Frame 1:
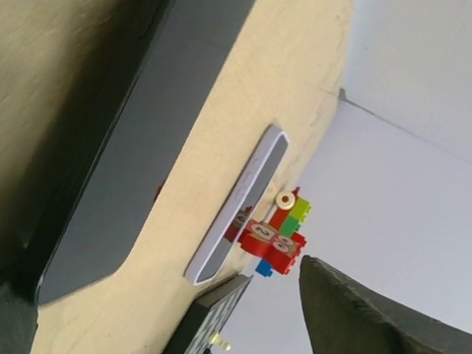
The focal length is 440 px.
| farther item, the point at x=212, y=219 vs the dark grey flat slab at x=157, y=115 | The point at x=212, y=219 |
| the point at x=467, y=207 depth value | 78.8 cm |
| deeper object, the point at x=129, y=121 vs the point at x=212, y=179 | The point at x=212, y=179 |
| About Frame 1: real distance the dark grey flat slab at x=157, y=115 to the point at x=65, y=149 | 3.2 cm |
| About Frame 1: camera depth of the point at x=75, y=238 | 12.9 cm |
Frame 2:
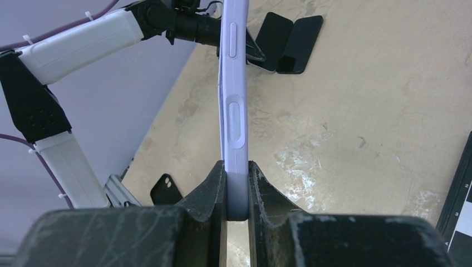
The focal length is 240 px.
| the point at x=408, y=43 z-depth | 40.1 cm |
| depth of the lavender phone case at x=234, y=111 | 11.9 cm |
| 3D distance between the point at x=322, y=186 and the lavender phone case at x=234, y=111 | 32.0 cm |
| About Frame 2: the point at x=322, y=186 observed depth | 39.2 cm |
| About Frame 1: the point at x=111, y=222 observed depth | 14.9 cm |
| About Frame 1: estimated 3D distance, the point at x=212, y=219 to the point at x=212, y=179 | 6.7 cm |
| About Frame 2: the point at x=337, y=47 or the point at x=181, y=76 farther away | The point at x=181, y=76 |
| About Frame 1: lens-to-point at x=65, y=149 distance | 12.5 cm |
